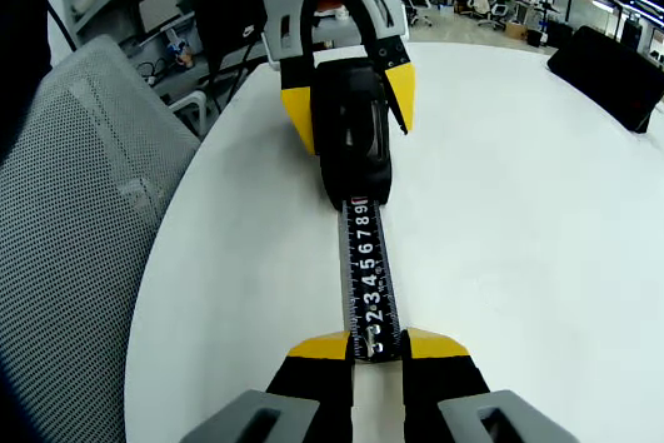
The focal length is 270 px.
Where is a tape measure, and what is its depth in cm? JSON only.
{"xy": [375, 330], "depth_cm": 11.7}
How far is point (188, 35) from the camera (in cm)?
77.9
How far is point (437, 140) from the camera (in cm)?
22.6
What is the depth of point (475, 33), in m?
3.20
